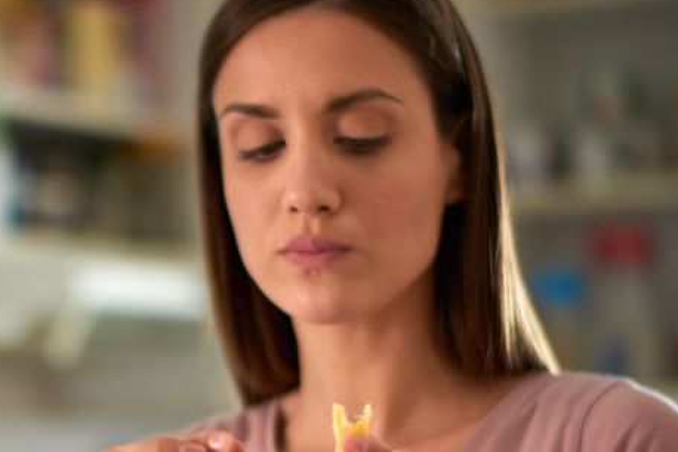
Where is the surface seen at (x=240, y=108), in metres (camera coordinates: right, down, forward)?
(-0.07, -0.08, 1.83)

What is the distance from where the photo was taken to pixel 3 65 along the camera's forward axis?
4185mm

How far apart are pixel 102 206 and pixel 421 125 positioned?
275 cm

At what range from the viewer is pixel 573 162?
4690 millimetres

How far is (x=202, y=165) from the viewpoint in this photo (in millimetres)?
1998

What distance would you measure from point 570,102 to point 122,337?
40.7 inches

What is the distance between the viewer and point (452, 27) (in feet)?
6.17

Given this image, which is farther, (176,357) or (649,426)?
(176,357)

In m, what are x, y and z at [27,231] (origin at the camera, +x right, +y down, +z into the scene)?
(-0.51, 0.01, 4.26)

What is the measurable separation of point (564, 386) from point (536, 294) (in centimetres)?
284

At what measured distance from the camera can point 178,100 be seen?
4600 millimetres

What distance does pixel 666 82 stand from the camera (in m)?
4.76

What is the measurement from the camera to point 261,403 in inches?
81.2

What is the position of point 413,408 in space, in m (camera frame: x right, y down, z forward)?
(0.05, 0.13, 1.89)

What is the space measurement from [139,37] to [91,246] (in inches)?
19.3

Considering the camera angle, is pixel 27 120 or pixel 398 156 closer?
pixel 398 156

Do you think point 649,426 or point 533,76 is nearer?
point 649,426

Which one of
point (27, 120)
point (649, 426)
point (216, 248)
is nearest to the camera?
point (649, 426)

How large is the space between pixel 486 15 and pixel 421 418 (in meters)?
2.93

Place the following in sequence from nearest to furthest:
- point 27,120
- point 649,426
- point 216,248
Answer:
point 649,426 < point 216,248 < point 27,120

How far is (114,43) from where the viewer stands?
450cm

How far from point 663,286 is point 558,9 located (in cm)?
54

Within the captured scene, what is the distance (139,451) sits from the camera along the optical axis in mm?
1641
